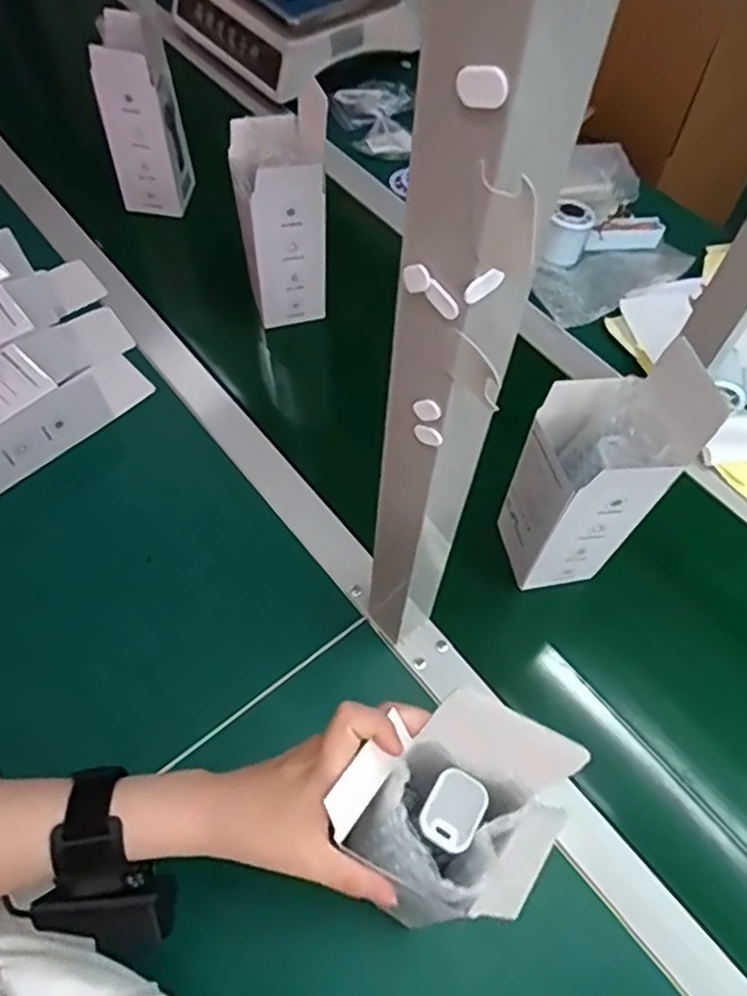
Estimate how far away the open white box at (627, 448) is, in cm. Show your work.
Edges: (690, 345), (507, 558)
True size ≈ 21.9 cm
Size in the image = √((690 − 507)² + (558 − 345)²) = 281 px
Focal length ≈ 680 px
Depth = focal length × true size / size in the image = 680 × 21.9 / 281 = 53.0 cm
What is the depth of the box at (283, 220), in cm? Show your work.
Edges: (311, 78), (309, 322)
True size ≈ 25.2 cm
Size in the image = √((311 − 309)² + (322 − 78)²) = 244 px
Depth = focal length × true size / size in the image = 680 × 25.2 / 244 = 70.2 cm
